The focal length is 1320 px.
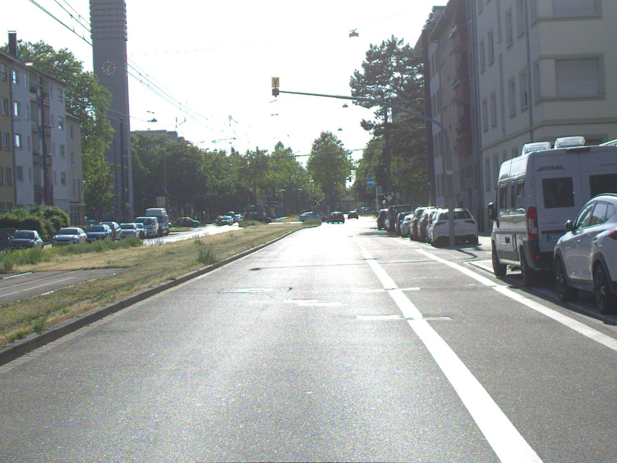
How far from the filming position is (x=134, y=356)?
45.7ft

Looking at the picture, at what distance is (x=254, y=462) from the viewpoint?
7962 millimetres

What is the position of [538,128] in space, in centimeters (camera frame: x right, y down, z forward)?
(971, -432, 5582)

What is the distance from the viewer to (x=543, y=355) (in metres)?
14.0

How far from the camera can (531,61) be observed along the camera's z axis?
56.9 metres

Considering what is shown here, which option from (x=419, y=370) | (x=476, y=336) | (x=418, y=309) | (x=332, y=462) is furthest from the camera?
(x=418, y=309)

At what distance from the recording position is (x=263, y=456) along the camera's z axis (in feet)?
26.9

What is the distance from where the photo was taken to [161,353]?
561 inches

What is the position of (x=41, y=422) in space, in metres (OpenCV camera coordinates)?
(-1.90, 1.36, 9.44)

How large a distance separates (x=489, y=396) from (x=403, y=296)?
12.8 metres

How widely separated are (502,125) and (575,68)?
17.5 metres

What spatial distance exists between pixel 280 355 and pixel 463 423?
4575 mm

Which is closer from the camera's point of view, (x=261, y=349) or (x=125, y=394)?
(x=125, y=394)

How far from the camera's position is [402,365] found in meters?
13.2

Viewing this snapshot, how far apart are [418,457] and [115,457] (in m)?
1.91

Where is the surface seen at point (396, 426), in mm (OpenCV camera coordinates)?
(627, 1385, 9450)

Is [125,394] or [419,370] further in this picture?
[419,370]

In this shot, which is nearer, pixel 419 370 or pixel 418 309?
pixel 419 370

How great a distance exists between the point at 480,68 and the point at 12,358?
6740cm

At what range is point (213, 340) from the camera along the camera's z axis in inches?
619

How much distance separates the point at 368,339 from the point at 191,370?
3653 mm

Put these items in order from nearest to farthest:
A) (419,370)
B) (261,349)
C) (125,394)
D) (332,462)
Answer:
1. (332,462)
2. (125,394)
3. (419,370)
4. (261,349)

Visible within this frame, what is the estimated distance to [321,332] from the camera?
16651 mm
